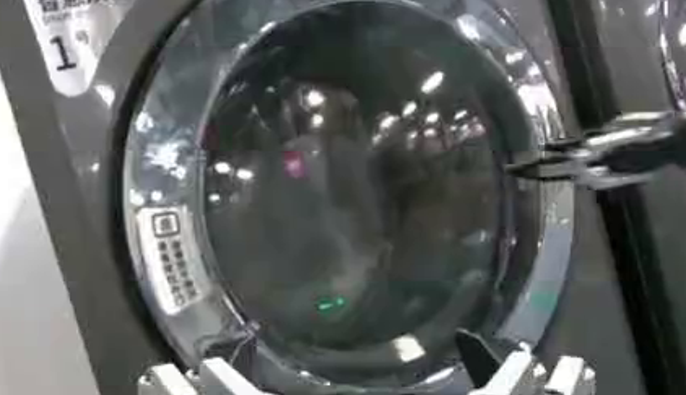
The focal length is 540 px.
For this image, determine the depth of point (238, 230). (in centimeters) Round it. 58 cm.
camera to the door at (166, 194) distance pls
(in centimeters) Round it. 52 cm.
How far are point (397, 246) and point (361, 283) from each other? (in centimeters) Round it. 7 cm.
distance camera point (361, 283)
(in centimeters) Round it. 64 cm.
